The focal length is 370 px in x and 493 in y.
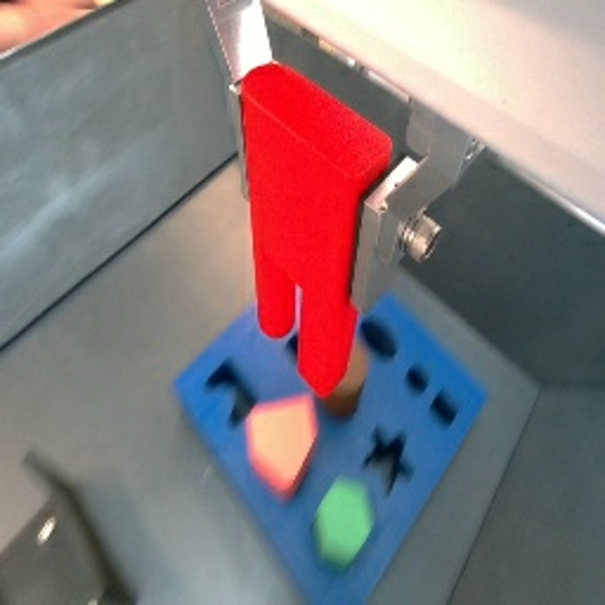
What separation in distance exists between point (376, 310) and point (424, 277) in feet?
0.351

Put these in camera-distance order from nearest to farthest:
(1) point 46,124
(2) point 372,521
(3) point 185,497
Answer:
(2) point 372,521, (3) point 185,497, (1) point 46,124

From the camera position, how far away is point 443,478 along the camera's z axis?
0.384 meters

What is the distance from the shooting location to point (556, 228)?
14.29 inches

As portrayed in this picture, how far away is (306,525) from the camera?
31.8 cm

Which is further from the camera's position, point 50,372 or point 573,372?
point 50,372

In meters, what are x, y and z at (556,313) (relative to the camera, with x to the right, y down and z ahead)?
(0.278, 0.009, 0.388)

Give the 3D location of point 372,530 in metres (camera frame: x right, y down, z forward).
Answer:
(0.066, 0.148, 0.316)

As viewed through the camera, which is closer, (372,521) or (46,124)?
(372,521)

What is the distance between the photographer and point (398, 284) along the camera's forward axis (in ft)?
1.604

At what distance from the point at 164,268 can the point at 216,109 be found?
21.4cm

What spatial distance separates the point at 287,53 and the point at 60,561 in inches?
20.50

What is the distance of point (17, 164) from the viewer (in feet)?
1.460

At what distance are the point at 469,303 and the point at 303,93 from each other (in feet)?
1.292

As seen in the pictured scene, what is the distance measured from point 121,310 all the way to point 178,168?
181 mm

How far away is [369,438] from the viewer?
351 millimetres

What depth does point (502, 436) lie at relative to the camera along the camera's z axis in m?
0.403

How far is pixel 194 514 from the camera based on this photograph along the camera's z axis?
36.8cm

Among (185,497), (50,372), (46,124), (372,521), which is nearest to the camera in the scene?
(372,521)

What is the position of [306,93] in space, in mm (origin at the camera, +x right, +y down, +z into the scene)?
(4, -52, 121)

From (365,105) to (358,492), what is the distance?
33.6 centimetres

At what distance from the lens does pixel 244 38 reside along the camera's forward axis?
12.7cm
